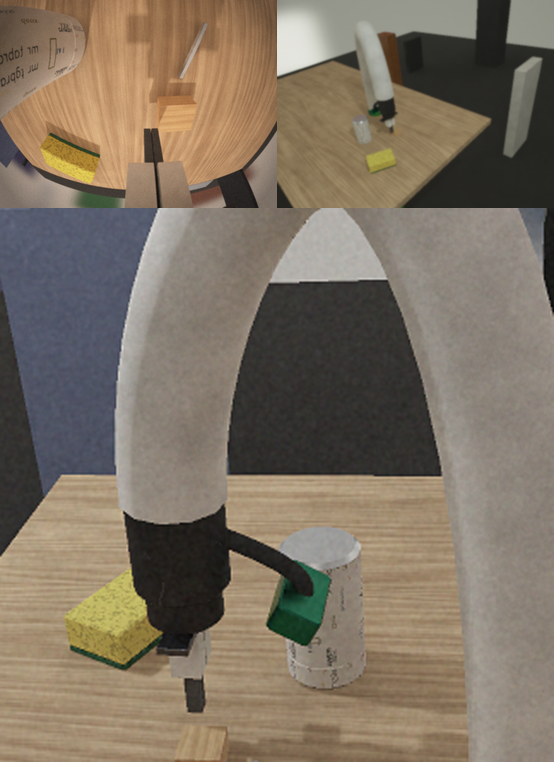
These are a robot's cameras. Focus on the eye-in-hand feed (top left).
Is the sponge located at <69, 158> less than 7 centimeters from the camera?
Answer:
Nope
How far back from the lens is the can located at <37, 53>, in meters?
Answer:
The camera is 0.038 meters from the can located at <37, 53>.
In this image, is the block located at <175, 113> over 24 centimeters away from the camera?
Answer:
Nope
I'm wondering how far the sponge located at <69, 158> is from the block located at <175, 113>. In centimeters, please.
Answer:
About 16.8 centimeters apart.
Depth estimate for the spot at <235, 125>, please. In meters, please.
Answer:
Depth: 0.145 meters.
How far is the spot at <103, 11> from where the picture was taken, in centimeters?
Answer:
Somewhere near 7.9 centimeters.
